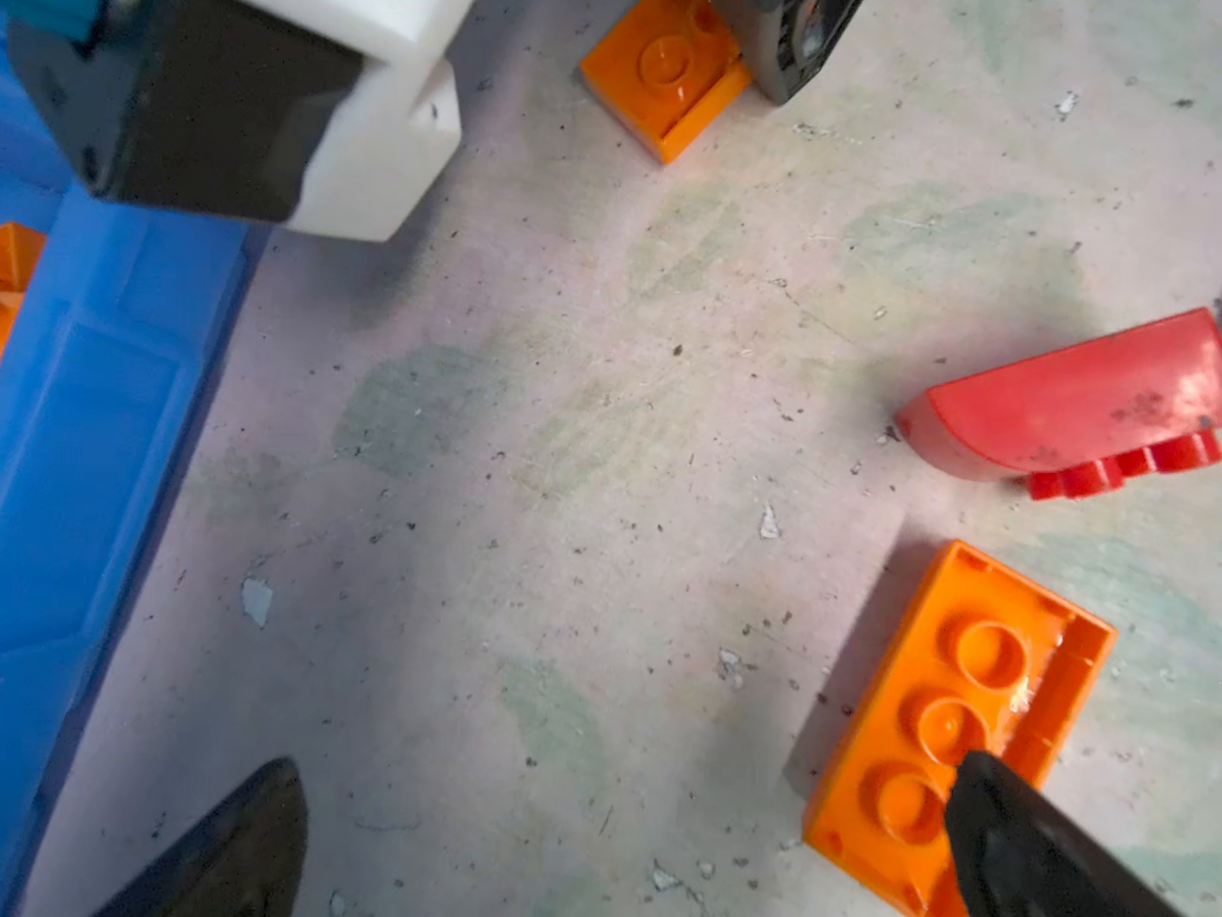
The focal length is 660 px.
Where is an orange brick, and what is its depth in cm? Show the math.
Pixel: (664, 72)
Edge pixels: (625, 15), (722, 110)
Size in the image = sqrt((722 - 625)**2 + (110 - 15)**2) = 136 px
Real size ~ 3.0 cm
Distance = focal length * real size / size in the image = 660 * 3.0 / 136 = 14.6 cm
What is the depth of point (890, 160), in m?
0.16
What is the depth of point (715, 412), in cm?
15.6
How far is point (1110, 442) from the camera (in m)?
0.11
